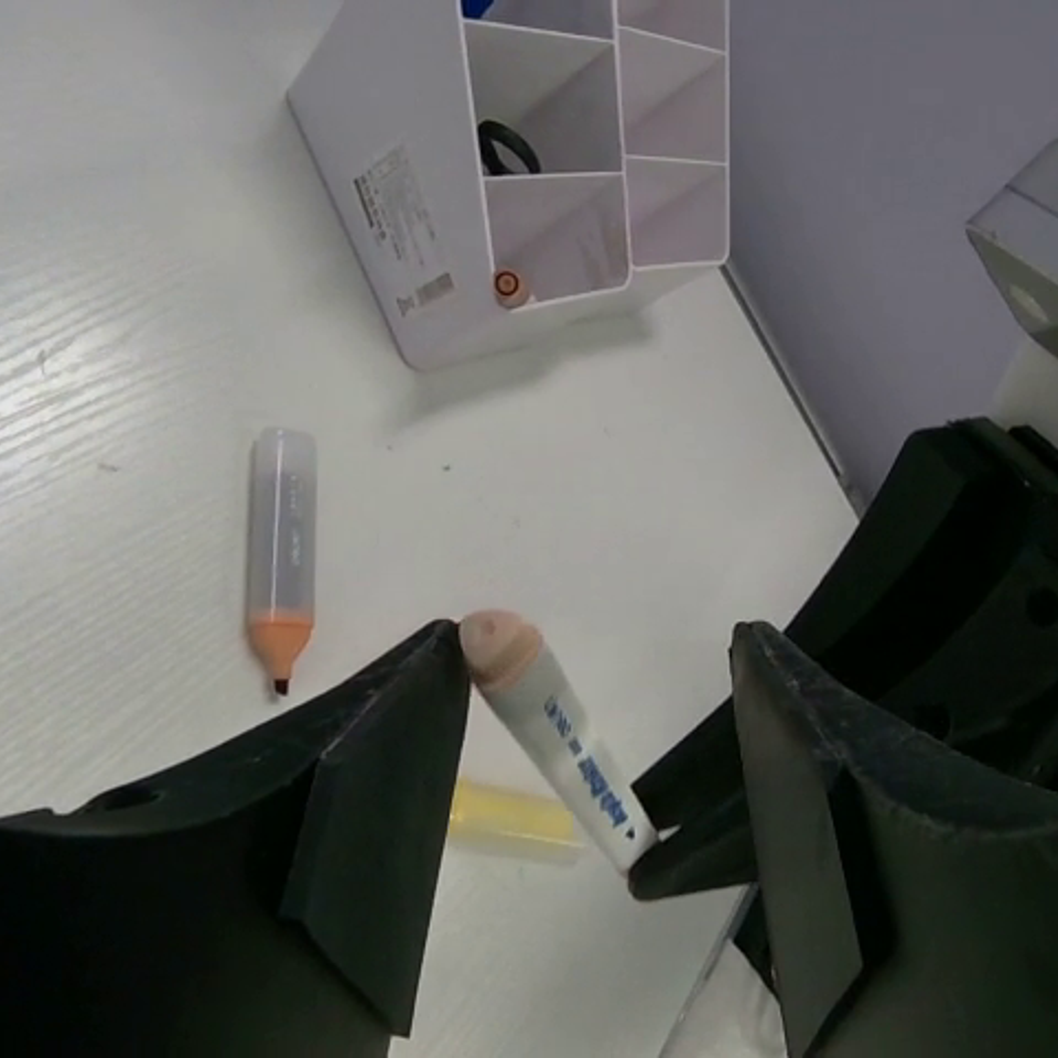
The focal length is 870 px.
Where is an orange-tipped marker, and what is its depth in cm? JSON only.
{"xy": [285, 452], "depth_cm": 33.5}
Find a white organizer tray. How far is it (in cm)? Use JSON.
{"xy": [613, 89], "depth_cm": 38.7}
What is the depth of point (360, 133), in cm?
36.2
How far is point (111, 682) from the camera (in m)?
0.28
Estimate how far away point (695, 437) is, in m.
0.55
